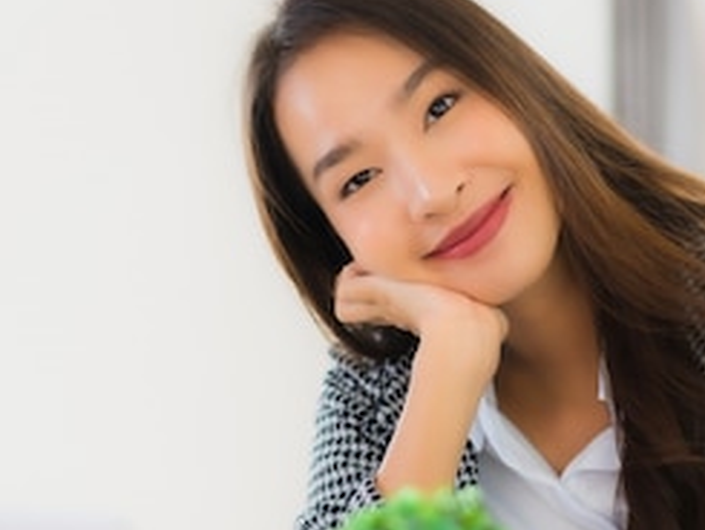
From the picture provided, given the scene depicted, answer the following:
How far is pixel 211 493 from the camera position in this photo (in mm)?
4093

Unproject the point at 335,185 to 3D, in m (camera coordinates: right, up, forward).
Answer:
(-0.01, 0.06, 1.55)

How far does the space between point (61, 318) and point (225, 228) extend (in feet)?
1.17

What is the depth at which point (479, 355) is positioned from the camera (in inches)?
59.1

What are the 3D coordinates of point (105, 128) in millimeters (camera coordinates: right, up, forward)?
(-471, 260, 4058)

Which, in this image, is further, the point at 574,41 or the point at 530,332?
the point at 574,41

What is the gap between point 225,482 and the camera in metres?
4.10

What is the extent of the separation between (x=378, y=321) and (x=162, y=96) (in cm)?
252

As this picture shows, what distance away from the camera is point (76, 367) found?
4.05 metres

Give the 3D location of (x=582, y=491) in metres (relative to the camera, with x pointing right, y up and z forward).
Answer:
(0.17, -0.16, 1.55)

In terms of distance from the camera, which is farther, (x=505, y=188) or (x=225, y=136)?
(x=225, y=136)

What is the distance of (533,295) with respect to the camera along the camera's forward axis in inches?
63.7

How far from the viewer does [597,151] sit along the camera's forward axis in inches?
61.6

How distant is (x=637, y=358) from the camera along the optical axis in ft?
4.97

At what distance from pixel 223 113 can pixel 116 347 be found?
49 cm

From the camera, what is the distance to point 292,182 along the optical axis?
170 centimetres

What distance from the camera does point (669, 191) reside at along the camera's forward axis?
61.9 inches

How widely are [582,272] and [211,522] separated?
2.63m

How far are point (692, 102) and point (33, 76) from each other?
4.05 feet

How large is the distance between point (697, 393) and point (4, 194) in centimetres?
271

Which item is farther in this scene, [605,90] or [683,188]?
[605,90]
